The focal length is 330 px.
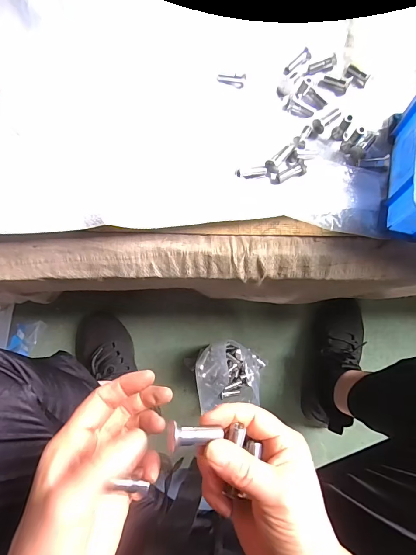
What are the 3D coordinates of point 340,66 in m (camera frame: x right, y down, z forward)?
(0.169, -0.270, 0.427)

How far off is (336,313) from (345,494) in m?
0.344

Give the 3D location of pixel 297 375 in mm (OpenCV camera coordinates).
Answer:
(175, 191, 651)

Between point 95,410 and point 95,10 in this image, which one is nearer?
point 95,410

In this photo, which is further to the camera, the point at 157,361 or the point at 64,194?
the point at 157,361

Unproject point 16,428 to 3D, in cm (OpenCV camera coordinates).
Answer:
(-17.4, 13.7, 30.4)

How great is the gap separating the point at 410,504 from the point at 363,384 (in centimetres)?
20.0

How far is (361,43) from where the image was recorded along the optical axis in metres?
0.435

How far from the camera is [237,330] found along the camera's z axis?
0.663 m

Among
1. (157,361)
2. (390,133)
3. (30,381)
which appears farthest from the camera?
(157,361)

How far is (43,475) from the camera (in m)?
0.197

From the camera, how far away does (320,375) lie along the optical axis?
1.869 feet

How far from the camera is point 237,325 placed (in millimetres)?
664

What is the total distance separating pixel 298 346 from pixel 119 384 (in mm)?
488

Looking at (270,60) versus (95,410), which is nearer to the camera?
(95,410)

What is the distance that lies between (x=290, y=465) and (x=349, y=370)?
36.2 centimetres

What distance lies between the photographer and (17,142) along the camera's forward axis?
34.9cm

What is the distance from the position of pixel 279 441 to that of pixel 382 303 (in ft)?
1.758

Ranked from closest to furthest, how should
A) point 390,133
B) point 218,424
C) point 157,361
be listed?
point 218,424 → point 390,133 → point 157,361

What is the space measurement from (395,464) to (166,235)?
38.9cm

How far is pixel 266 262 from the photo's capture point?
39.8 cm

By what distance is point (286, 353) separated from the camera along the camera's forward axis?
25.87 inches

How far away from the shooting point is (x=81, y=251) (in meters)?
0.393
